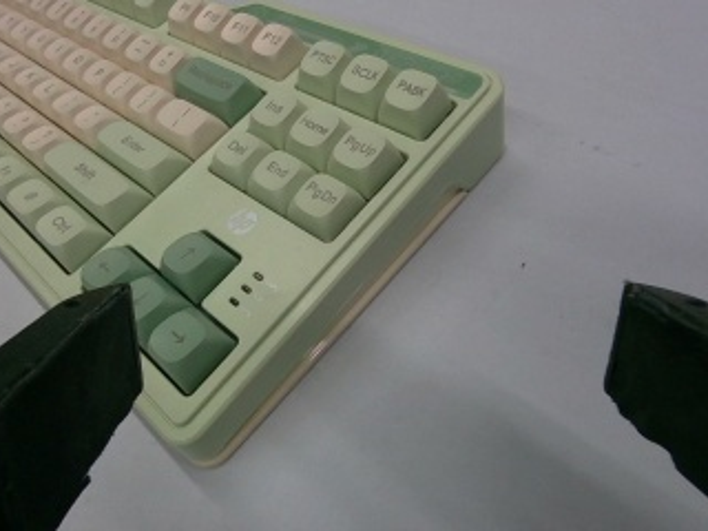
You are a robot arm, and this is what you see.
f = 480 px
**Is the spot at pixel column 91, row 21 or the spot at pixel column 698, row 162 the nearer one? Reply in plain English.**
Looking at the spot at pixel column 91, row 21 and the spot at pixel column 698, row 162, the camera sits closer to the spot at pixel column 698, row 162.

**How much distance separates the camera from the arrow keys at column 180, row 299 (cm)? Reply in plain English.**
The camera depth at the arrow keys at column 180, row 299 is 13.2 centimetres.

**How far is the spot at pixel column 680, row 357 away from the arrow keys at column 180, row 299 (cm)? Reply in plain English.**
The direct distance between the spot at pixel column 680, row 357 and the arrow keys at column 180, row 299 works out to 11.4 centimetres.

**What's the 3D distance the spot at pixel column 494, row 379 to the spot at pixel column 698, row 162 (cm)? Reply in plain English.**
The 3D distance between the spot at pixel column 494, row 379 and the spot at pixel column 698, row 162 comes to 10.9 centimetres.

**Depth of the spot at pixel column 680, row 357 from the viewer (cm)? Reply in plain English.**
The spot at pixel column 680, row 357 lies at roughly 7.5 centimetres from the camera.

**How far is it from the spot at pixel column 91, row 21 over to the spot at pixel column 67, row 414 (cm)? Reply in plain English.**
Straight-line distance, the spot at pixel column 91, row 21 to the spot at pixel column 67, row 414: 22.0 centimetres.

**Which is closest to the camera between the spot at pixel column 45, row 80 and the spot at pixel column 89, row 505? Reply in plain English.**
Out of the spot at pixel column 45, row 80 and the spot at pixel column 89, row 505, closest to the camera is the spot at pixel column 89, row 505.

**I'm wondering how far the spot at pixel column 45, row 80 is from the spot at pixel column 89, row 505. In cm, please. Reply in plain English.**
The distance of the spot at pixel column 89, row 505 from the spot at pixel column 45, row 80 is about 17.8 centimetres.

